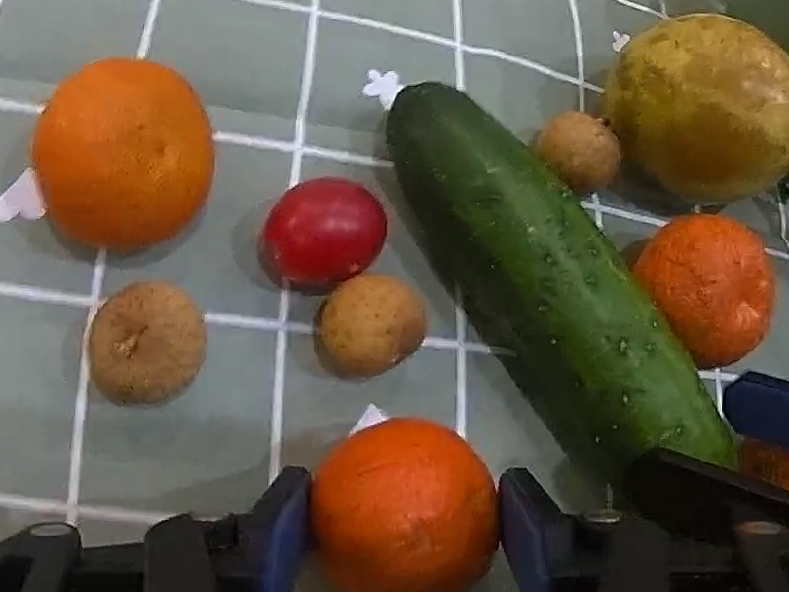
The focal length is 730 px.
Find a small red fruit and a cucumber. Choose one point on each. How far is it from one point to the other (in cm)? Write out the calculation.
Small red fruit: at (325, 228), depth ≈ 17.1 cm
Cucumber: at (547, 289), depth ≈ 17.7 cm
Offset in the image plane ≈ 5.6 cm
Depth offset = 17.7 − 17.1 = 0.6 cm
Total distance = √(offset in the image plane² + depth offset²) = √(5.6² + 0.6²) = 5.6 cm
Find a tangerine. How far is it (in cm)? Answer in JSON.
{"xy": [704, 267], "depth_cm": 19.3}
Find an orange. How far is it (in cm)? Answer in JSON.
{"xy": [120, 144], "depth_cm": 14.3}
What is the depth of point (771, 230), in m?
0.26
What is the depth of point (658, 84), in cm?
20.2
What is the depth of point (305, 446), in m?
0.18
